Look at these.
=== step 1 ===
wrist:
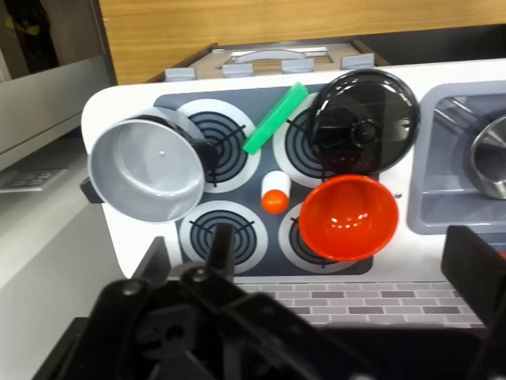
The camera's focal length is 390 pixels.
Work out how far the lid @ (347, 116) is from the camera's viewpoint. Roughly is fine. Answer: Roughly 42cm.
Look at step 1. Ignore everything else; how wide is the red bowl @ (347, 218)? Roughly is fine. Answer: Roughly 11cm.
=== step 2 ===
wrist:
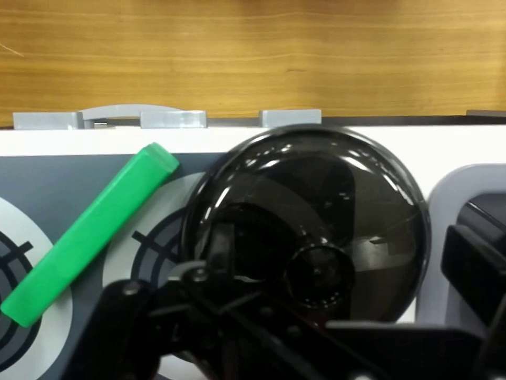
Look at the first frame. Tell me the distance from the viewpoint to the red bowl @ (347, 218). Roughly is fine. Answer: Roughly 46cm.
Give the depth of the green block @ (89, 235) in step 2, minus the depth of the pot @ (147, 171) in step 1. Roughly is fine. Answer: -32cm.
